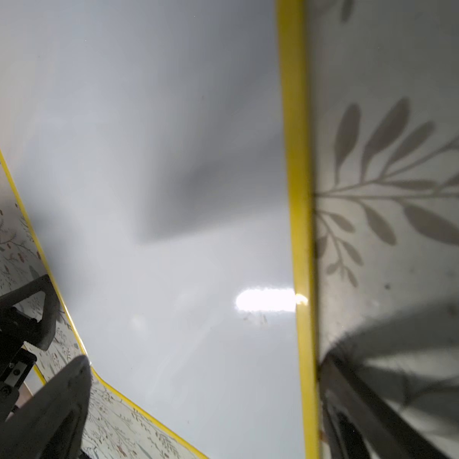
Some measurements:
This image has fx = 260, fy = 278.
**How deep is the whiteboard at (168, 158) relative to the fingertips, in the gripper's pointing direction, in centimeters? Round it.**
Around 4 centimeters to go.

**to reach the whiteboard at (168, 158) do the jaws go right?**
no

